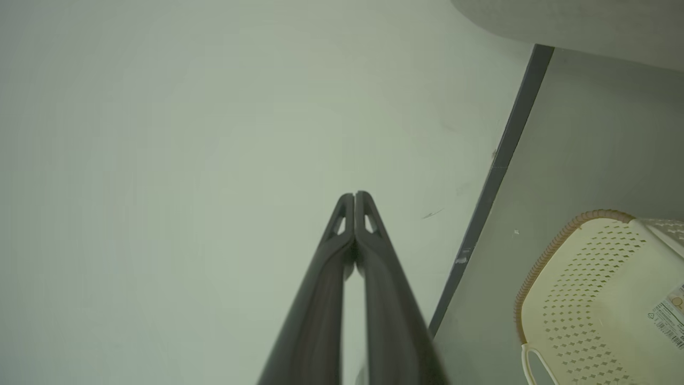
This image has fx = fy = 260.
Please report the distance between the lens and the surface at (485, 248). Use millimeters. 705 millimeters.
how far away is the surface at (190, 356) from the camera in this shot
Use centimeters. 81.1 centimeters.
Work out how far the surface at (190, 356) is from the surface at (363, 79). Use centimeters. 92.0 centimeters.
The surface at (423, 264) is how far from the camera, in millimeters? 817 millimeters.
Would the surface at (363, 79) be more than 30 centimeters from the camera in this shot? Yes.
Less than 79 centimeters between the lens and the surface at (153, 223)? Yes.
